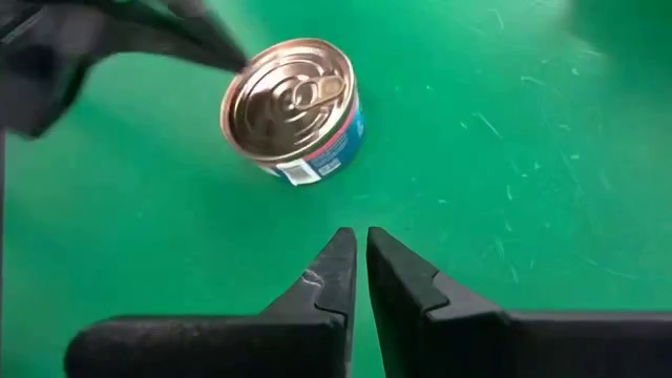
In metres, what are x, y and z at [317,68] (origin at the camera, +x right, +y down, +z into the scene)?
(-0.009, -0.068, 0.197)

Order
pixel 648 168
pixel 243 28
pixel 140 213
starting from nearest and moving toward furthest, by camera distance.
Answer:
pixel 648 168, pixel 140 213, pixel 243 28

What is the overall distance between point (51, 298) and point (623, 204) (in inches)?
14.52

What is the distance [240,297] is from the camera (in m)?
0.206

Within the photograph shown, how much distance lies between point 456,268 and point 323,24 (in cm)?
21.1

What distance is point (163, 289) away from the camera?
0.226 metres

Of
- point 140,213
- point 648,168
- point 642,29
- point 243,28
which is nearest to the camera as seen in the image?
point 648,168

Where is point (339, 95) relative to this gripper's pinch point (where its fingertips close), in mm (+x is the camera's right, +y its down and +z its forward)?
(-7, -68, 78)

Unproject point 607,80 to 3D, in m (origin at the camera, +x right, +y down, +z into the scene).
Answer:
(0.151, -0.059, 0.187)

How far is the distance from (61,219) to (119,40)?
19.7 cm

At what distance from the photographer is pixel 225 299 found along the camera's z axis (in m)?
0.209

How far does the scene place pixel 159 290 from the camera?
0.227 m

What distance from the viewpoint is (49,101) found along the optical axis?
17.9 centimetres

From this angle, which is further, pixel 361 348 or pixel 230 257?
pixel 230 257

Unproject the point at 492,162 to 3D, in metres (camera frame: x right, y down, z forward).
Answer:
(0.089, -0.014, 0.190)

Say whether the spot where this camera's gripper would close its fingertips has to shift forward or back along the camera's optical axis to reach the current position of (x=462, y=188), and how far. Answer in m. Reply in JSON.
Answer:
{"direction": "forward", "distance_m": 0.080}

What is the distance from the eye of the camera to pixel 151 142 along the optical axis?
11.20 inches

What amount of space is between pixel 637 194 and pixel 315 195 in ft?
0.546

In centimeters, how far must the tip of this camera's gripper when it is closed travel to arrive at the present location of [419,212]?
9.1

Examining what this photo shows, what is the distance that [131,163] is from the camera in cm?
28.2

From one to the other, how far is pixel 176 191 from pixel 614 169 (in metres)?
0.272

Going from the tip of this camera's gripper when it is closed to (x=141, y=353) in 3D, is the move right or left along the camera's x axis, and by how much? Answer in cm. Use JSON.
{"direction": "left", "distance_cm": 3.0}

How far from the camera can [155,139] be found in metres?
0.284

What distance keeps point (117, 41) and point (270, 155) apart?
0.302 ft

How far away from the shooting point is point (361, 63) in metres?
0.247

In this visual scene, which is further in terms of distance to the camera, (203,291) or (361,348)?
(203,291)

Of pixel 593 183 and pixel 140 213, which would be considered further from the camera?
pixel 140 213
